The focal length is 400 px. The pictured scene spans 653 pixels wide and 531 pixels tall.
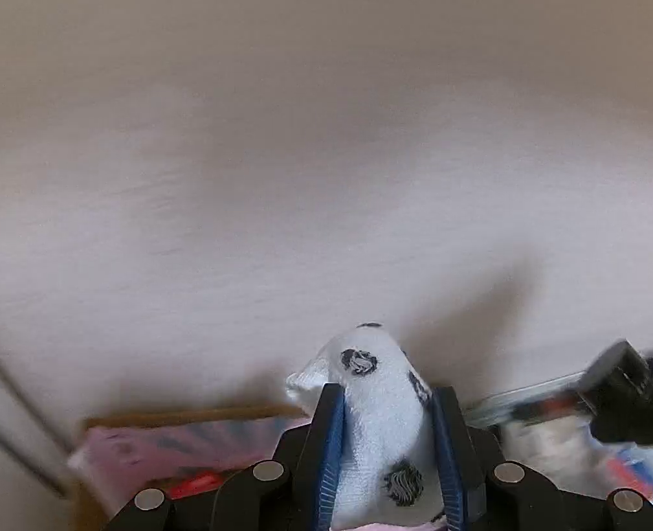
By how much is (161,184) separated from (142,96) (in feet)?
0.160

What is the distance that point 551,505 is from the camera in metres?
0.054

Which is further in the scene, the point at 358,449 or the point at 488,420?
the point at 488,420

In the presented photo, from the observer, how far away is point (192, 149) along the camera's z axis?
0.186 metres

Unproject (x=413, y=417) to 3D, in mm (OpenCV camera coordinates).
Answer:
(25, 45, 110)

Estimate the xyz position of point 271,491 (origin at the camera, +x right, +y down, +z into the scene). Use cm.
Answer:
(-1.2, 4.4, 6.9)

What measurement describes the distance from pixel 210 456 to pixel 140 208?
0.233m

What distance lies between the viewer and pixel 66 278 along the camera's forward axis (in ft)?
0.700

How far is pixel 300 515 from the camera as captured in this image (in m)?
0.065

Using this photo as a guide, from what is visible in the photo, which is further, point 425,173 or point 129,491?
point 129,491

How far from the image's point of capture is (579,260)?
0.904 ft

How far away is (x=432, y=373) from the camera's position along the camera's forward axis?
0.329 meters

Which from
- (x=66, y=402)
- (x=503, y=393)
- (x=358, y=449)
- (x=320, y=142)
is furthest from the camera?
(x=503, y=393)

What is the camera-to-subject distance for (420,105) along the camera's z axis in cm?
18.8

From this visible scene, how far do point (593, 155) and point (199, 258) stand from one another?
0.257 m

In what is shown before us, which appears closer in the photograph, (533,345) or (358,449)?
(358,449)

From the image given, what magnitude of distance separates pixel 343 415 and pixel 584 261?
10.60 inches

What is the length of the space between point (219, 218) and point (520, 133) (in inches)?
6.90

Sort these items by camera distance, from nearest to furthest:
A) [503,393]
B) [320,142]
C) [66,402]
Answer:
[320,142] < [66,402] < [503,393]

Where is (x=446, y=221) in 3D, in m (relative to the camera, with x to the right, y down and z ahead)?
(0.073, -0.028, 0.236)

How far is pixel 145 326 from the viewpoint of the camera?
9.69 inches

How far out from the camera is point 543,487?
59mm

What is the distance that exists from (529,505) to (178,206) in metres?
0.202
